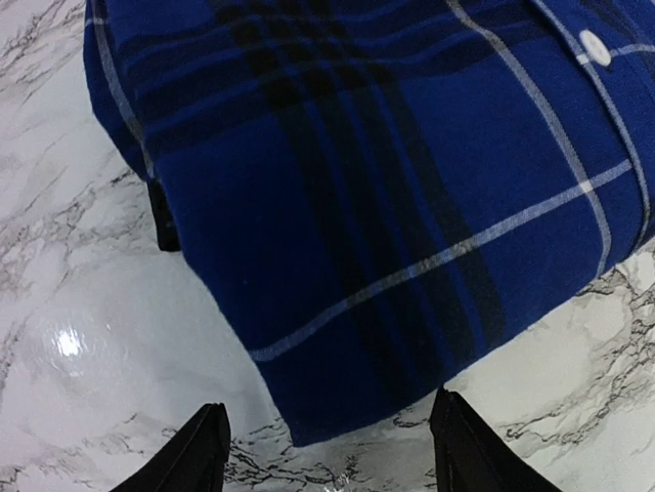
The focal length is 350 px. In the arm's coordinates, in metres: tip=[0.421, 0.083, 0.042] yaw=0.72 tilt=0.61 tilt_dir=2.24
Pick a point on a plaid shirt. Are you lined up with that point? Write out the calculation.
Plaid shirt: pixel (396, 178)
Going straight down, the gripper lands at: (322, 422)
Error right in the picture ≈ 0.014 m
Error up in the picture ≈ 0.062 m
Picture right, in the arm's axes = (cos(yaw), sin(yaw)) = (cos(0.72), sin(0.72)) = (0.752, 0.659)
Picture up, in the arm's axes = (-sin(yaw), cos(yaw)) = (-0.659, 0.752)
Move = error right * picture right + error up * picture up = 0.014 * (0.752, 0.659) + 0.062 * (-0.659, 0.752) = (-0.030, 0.056) m
New position = tip + move = (0.421, 0.083) + (-0.030, 0.056) = (0.391, 0.139) m
Distance to move = sqrt((-0.030)^2 + 0.056^2) = 0.064 m
Lined up (within 0.02 m)? 0.064 >= 0.02, so no
